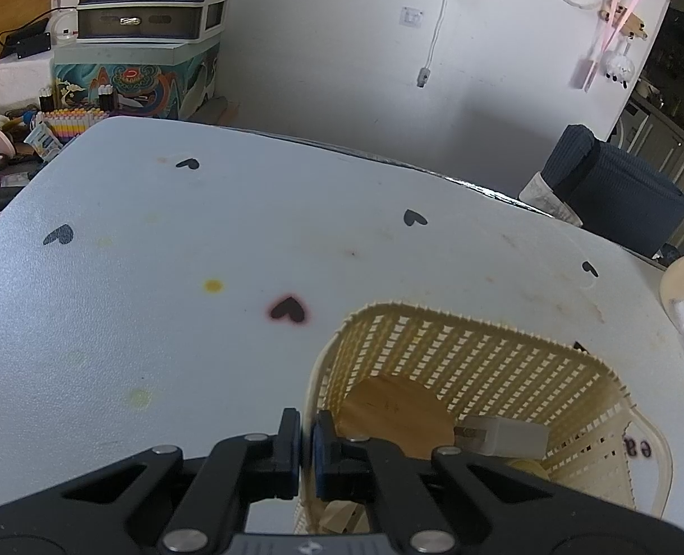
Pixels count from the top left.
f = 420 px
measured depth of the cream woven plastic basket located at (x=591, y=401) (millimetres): 217
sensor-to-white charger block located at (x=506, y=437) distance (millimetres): 219
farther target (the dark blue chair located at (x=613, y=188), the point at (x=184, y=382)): dark blue chair located at (x=613, y=188)
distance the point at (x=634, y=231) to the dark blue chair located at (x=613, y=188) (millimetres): 129
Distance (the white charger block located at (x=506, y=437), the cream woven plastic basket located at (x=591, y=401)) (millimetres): 60
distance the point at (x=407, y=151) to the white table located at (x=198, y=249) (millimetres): 958
